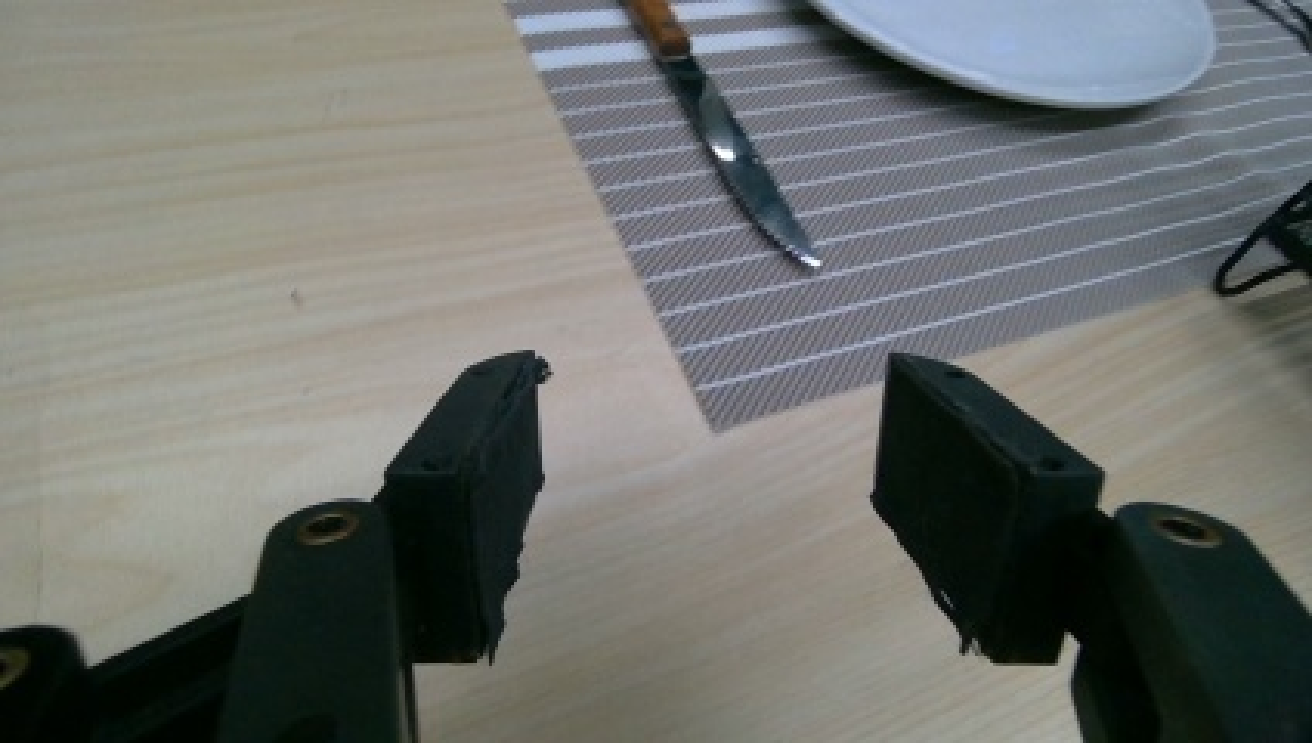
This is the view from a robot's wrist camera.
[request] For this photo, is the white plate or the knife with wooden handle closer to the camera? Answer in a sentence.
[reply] It's the knife with wooden handle.
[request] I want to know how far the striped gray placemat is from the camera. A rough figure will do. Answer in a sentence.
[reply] I'd estimate 0.23 meters.
